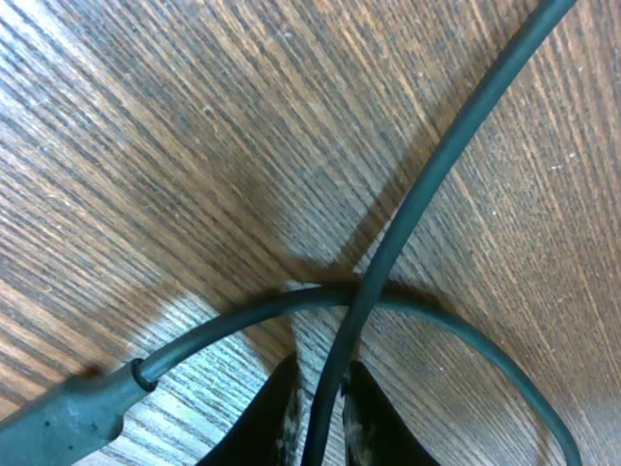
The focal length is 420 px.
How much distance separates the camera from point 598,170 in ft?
0.277

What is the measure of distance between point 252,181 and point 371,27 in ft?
0.102

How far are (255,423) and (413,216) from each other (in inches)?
1.78

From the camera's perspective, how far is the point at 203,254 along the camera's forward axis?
7.8 cm

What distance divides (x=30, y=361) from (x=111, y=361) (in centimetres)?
1.5

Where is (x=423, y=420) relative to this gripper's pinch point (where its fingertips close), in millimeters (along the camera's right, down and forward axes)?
(29, 18, 20)

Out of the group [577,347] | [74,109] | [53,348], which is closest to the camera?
[74,109]

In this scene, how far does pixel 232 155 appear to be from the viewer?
7.0cm

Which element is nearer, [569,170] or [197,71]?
[197,71]

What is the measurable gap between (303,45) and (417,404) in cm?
9.3

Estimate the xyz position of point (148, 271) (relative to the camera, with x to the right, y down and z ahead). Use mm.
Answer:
(-30, 7, 78)

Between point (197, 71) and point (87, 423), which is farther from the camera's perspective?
point (87, 423)

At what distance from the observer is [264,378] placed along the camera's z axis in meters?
0.096

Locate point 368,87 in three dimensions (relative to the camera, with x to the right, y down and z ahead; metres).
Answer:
(0.009, -0.024, 0.068)

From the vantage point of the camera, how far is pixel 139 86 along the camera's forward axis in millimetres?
63

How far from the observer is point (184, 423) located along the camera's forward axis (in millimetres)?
99

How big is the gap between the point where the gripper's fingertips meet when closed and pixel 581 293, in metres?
0.068

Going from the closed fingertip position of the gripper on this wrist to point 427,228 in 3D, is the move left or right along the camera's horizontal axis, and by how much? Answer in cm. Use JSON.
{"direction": "right", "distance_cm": 2.1}

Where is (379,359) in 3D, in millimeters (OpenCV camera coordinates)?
(17, 30, 100)

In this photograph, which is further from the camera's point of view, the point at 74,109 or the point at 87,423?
the point at 87,423

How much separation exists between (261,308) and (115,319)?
2.8 cm

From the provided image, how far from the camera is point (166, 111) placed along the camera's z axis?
65mm

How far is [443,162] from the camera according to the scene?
7.5 cm

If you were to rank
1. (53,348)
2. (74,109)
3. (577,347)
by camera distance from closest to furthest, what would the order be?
(74,109), (53,348), (577,347)

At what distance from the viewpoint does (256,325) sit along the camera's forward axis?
0.088m

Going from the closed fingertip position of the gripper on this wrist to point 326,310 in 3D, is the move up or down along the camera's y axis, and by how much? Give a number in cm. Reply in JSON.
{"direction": "up", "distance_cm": 1.8}

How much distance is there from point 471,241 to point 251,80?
0.180 ft
